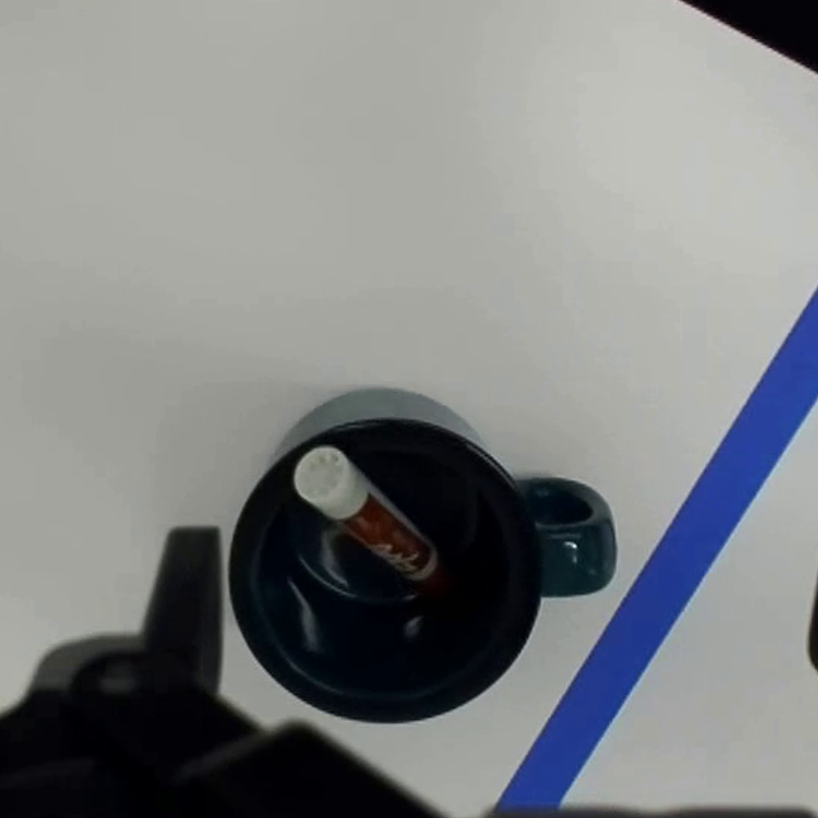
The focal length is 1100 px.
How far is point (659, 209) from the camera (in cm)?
42.5
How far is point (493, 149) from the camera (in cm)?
42.2
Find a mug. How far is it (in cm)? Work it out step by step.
Location: (381, 649)
Edges: (256, 486), (526, 639)
Apparent size = √((526 - 256)² + (639 - 486)²) = 310 px
True size ≈ 10.5 cm
Distance from the camera = focal length × true size / apparent size = 1100 × 10.5 / 310 = 37.3 cm
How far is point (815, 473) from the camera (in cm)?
44.3
